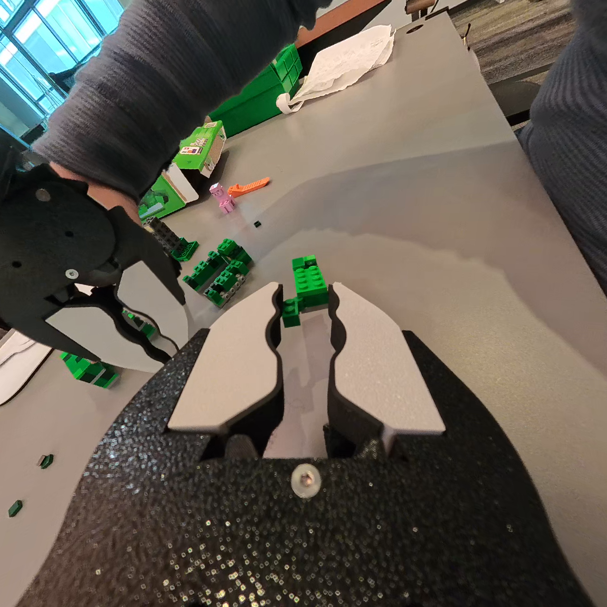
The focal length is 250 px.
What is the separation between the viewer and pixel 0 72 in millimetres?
4065

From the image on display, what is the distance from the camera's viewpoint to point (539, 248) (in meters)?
0.161

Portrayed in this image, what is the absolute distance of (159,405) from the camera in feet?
0.220

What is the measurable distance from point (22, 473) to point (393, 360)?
0.339 metres

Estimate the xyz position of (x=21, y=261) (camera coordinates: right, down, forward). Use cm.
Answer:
(-15.2, -2.3, 13.7)

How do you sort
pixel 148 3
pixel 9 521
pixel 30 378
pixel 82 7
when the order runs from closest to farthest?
pixel 148 3
pixel 9 521
pixel 30 378
pixel 82 7

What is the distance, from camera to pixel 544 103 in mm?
175

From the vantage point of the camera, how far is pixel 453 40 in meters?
0.434

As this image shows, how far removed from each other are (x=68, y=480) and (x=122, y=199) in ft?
0.732

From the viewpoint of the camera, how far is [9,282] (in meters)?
0.139

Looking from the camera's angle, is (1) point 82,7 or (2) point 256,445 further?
(1) point 82,7

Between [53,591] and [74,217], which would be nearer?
[53,591]

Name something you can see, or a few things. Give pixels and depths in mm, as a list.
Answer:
- dark sleeve [148,82]: 171 mm
- bright green brick assembly [310,279]: 143 mm
- orange separator [249,185]: 396 mm
- small green brick [291,313]: 123 mm
- green plate [185,251]: 346 mm
- green box [193,154]: 446 mm

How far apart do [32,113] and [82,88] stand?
22.764 feet

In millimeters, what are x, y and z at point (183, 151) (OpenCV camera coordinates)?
(-213, -270, 452)

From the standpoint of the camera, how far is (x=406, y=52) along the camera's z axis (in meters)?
0.498

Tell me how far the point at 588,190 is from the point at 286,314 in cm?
18.6

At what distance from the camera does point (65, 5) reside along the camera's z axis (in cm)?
338.5
